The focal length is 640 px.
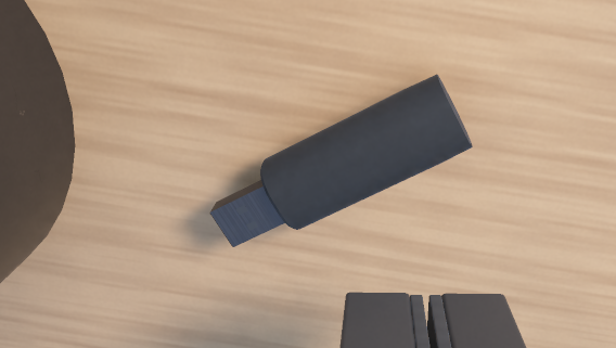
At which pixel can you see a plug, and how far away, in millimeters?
(347, 163), 107 millimeters

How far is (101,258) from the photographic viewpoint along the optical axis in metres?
0.14

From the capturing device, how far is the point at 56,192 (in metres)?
0.12

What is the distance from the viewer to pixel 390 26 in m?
0.11

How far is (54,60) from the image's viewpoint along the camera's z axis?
118 millimetres

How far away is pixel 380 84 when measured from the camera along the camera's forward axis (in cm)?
11.3

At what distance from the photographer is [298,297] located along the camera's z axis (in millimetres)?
133

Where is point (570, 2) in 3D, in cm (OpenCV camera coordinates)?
(4.5, -2.9, 10.4)

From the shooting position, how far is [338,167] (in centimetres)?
10.7

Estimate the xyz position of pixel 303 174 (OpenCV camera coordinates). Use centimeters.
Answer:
(-0.1, 0.0, 10.9)

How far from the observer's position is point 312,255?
0.422 ft
